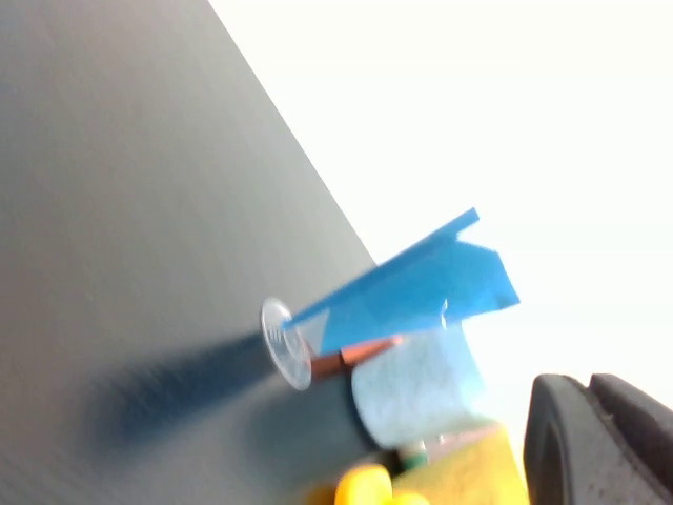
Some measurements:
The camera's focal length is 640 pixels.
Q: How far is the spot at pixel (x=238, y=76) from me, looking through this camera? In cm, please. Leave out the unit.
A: 54.3
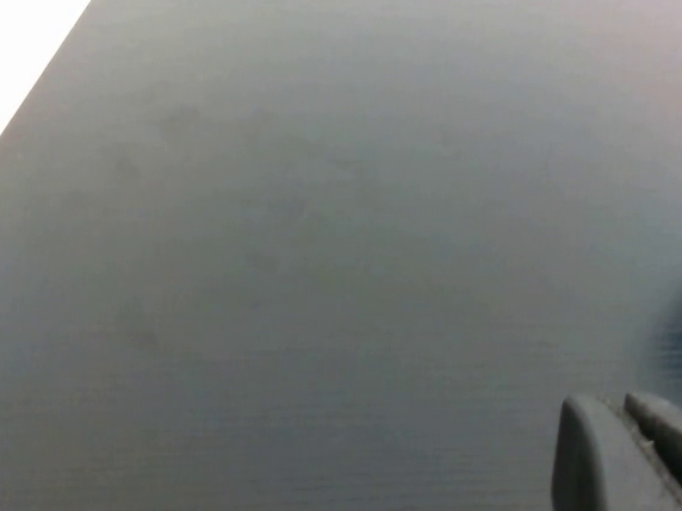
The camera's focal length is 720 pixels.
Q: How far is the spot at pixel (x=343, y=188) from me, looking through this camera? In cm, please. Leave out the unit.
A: 31.4
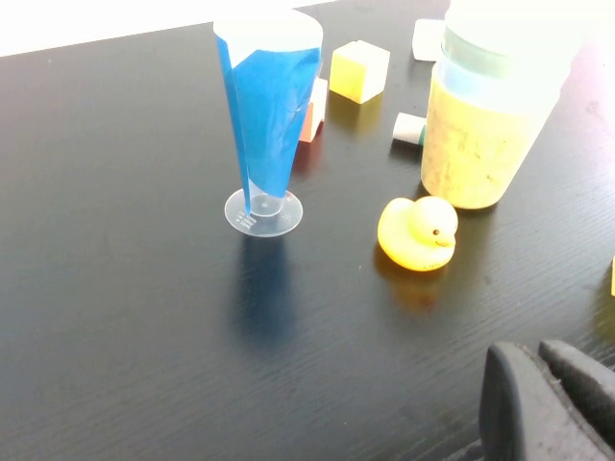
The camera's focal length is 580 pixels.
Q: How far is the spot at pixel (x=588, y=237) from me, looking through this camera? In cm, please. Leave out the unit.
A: 41.0
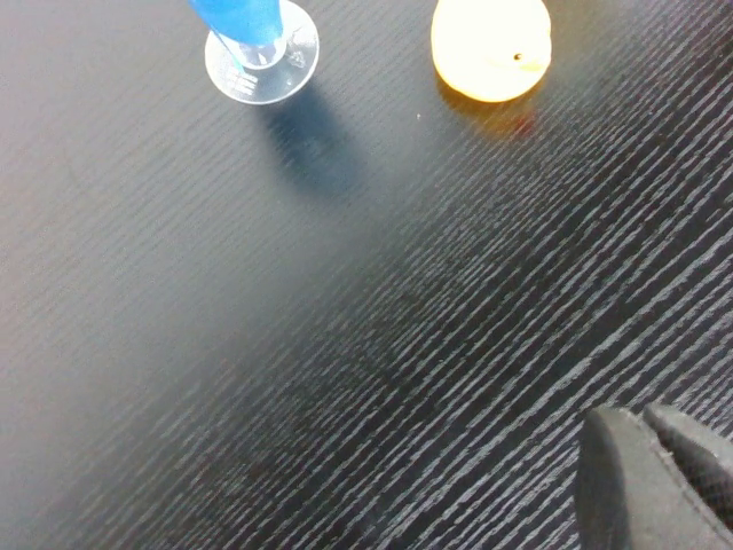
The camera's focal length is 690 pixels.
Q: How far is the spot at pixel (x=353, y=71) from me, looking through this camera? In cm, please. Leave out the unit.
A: 32.1
